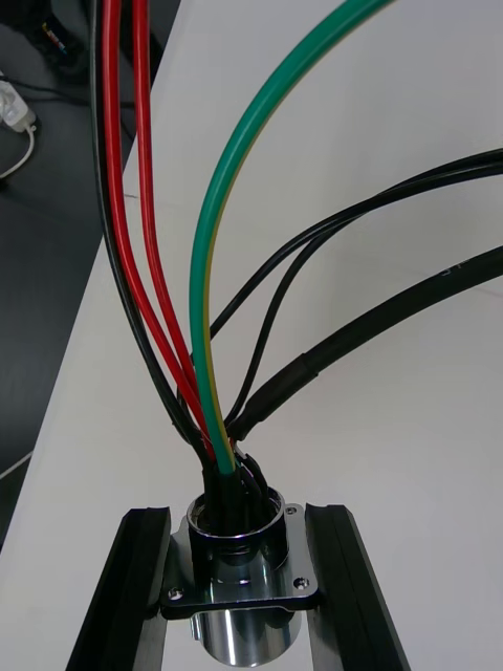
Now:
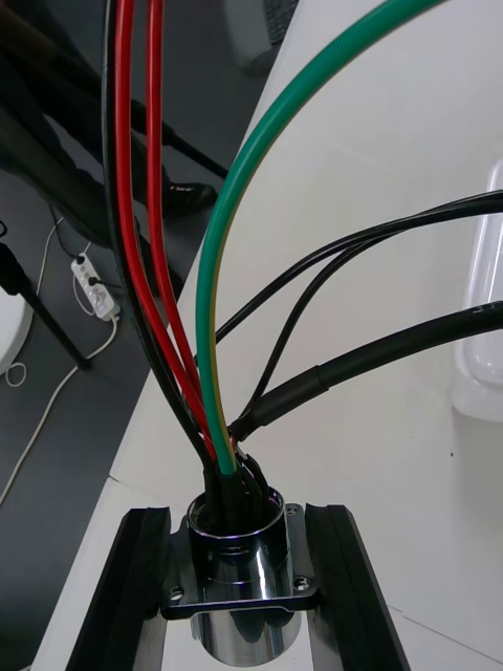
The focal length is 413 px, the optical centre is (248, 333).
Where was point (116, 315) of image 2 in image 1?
[32, 124]
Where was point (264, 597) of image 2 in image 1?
moved
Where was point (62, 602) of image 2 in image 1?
[75, 335]
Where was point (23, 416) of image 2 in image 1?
out of view
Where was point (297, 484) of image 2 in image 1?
[371, 178]
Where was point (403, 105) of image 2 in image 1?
out of view
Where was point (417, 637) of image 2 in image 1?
out of view
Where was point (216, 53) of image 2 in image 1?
out of view
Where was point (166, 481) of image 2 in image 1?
[200, 190]
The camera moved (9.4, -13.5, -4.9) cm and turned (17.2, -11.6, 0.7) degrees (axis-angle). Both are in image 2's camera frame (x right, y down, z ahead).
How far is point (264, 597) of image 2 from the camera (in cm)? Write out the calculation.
Same point in image 1: it moved, so can't triangulate
Depth ≈ 8.8 cm
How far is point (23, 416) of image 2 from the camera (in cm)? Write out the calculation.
Same point in image 1: out of view, so can't triangulate
Depth ≈ 136.6 cm
